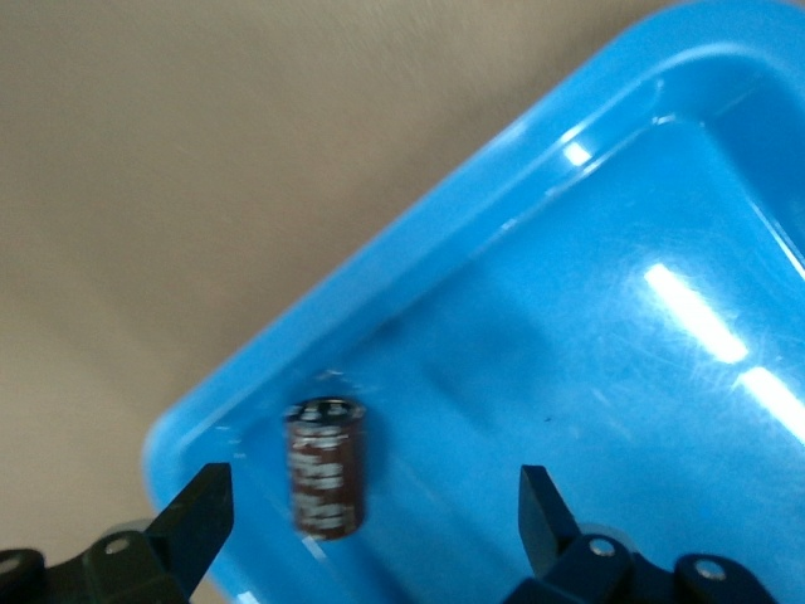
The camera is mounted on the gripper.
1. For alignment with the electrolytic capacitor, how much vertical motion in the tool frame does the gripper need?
up by 0.6cm
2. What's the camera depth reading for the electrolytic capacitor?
about 16.9cm
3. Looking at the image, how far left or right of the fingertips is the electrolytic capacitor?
left by 1.8cm
